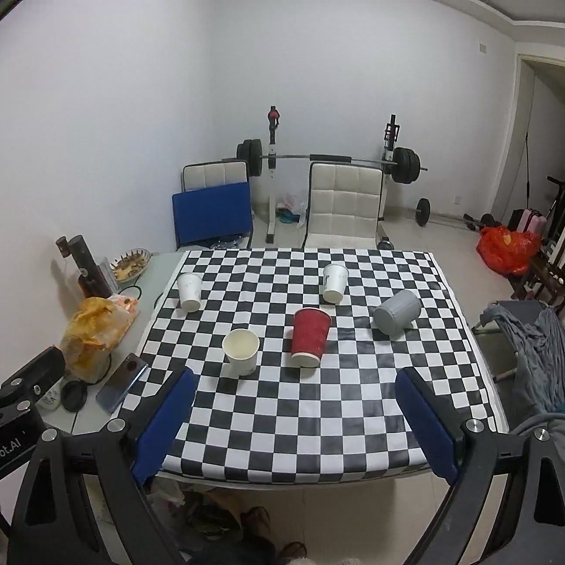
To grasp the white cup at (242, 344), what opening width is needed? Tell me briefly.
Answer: For the white cup at (242, 344), the width is 2.7 in.
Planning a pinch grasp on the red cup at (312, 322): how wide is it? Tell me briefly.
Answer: The red cup at (312, 322) measures 2.9 in across.
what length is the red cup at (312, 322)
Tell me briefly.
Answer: The overall length of the red cup at (312, 322) works out to 5.3 in.
